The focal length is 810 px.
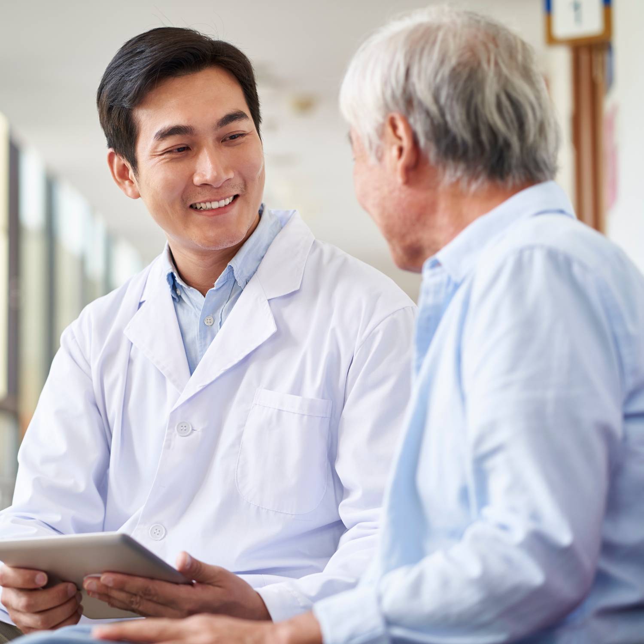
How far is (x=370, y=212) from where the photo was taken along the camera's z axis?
3.60ft

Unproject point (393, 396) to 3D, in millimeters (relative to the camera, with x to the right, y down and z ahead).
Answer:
(130, 135, 1466)

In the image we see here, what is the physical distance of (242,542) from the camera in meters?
1.46

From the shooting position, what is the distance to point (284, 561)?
4.78 ft

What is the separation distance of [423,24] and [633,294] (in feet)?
1.40

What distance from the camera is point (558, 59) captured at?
480 cm

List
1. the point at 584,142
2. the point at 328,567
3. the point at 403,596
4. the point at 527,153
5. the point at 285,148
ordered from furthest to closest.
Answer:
the point at 285,148 > the point at 584,142 > the point at 328,567 > the point at 527,153 > the point at 403,596

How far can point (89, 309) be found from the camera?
1.80 m

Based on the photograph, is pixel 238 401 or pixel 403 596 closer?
pixel 403 596

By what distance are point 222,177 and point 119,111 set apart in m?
0.31

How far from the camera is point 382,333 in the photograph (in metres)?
1.52

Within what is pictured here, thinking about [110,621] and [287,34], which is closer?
[110,621]

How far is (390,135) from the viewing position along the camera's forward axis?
3.35 ft

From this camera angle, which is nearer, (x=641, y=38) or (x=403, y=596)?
(x=403, y=596)

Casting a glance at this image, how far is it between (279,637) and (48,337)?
24.4ft

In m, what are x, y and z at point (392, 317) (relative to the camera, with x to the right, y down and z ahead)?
(0.14, -0.01, 1.54)

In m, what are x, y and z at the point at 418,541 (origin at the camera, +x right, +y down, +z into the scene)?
(0.11, 0.25, 0.92)

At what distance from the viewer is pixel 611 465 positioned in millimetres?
839

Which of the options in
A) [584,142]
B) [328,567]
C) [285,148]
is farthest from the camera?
[285,148]

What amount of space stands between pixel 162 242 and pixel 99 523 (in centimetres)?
931

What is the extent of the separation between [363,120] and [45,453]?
102cm

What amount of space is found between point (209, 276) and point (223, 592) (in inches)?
30.3

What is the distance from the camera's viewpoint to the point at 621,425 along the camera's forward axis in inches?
32.5
